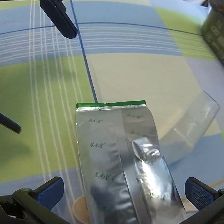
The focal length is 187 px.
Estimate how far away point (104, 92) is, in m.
0.218
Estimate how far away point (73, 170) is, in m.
0.178
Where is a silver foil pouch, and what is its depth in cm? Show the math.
Pixel: (122, 161)
Edge pixels: (81, 172), (164, 158)
Size in the image = √((164 − 81)² + (172 − 158)²) = 84 px
Actual size ≈ 6.9 cm
Depth = focal length × actual size ÷ size in the image = 187 × 6.9 ÷ 84 = 15.4 cm
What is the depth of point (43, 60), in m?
0.208
